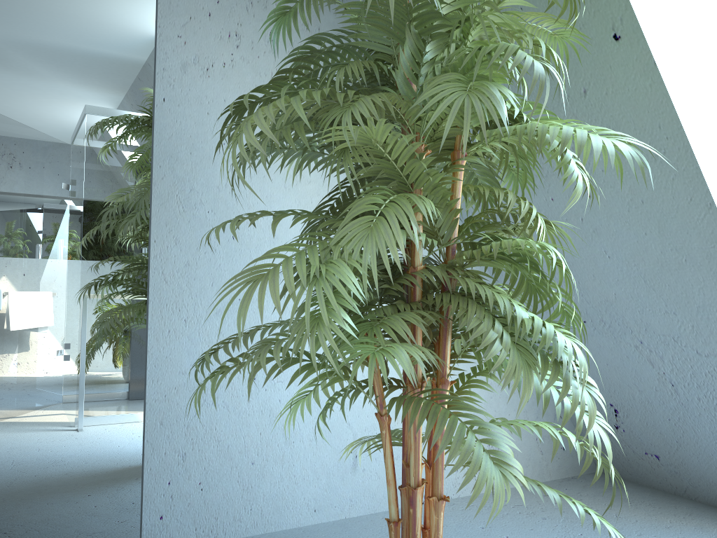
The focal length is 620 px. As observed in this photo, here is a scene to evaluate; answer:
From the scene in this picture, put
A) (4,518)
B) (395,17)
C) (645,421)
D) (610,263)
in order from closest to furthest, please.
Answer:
1. (395,17)
2. (4,518)
3. (610,263)
4. (645,421)

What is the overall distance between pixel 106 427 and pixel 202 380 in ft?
1.12

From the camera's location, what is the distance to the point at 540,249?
126cm

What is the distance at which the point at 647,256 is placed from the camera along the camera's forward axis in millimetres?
2118

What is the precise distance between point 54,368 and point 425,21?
5.06 ft

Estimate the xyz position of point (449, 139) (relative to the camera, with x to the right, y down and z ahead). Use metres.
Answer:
(0.21, -0.30, 1.45)

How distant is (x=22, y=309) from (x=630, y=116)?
1943mm

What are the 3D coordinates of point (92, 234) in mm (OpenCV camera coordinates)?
(-872, -113, 2033)

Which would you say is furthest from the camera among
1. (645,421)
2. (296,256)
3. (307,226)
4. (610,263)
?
(645,421)

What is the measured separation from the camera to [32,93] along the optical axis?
1.96 m

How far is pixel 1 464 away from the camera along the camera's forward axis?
1885mm

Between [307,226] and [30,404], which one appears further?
[30,404]

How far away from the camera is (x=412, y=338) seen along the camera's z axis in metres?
1.12

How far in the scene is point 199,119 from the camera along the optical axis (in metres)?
2.20

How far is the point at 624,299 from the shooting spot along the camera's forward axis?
91.2 inches

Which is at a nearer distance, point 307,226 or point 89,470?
point 307,226

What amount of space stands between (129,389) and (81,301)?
331mm

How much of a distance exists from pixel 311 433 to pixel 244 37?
151cm

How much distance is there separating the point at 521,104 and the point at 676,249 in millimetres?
850

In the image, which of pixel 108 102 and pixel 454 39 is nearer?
pixel 454 39

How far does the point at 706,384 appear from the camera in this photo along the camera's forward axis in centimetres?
226

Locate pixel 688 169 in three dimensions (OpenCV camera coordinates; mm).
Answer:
(965, -292, 1815)

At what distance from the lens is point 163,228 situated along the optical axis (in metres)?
2.13
